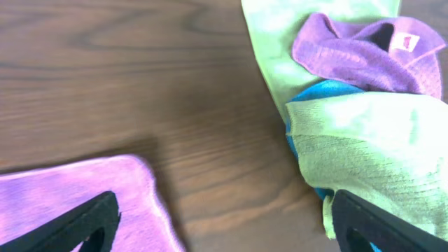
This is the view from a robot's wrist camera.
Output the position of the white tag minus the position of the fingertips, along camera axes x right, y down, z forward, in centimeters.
(25.2, -15.0, 21.4)
